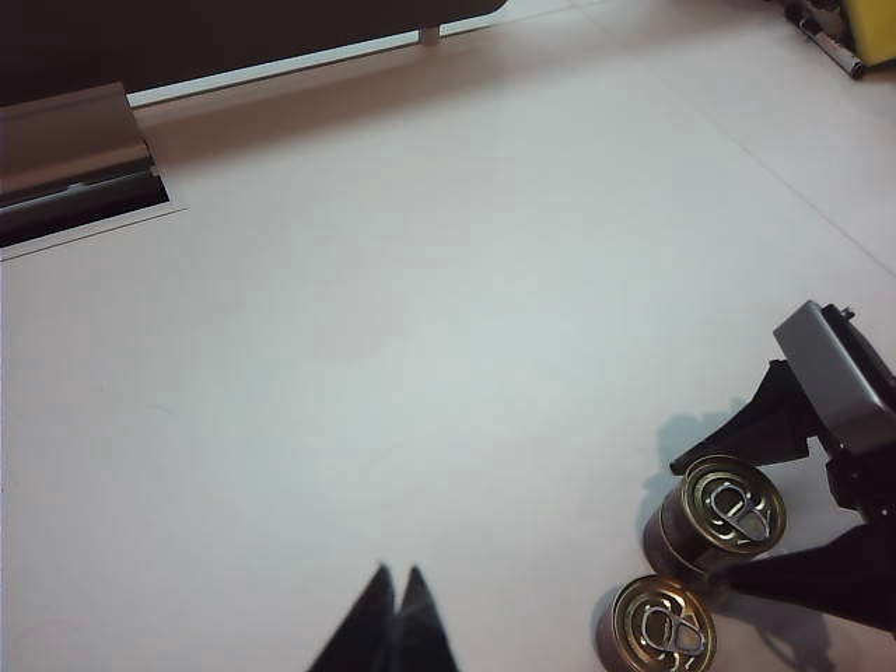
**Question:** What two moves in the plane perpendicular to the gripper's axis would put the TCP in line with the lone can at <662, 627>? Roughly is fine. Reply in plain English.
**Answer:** The alignment correction needed for the lone can at <662, 627> in the gripper frame is 112 mm right and 210 mm down.

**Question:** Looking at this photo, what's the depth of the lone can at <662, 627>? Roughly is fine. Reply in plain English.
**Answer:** The z-distance from the camera to the lone can at <662, 627> is 328 mm.

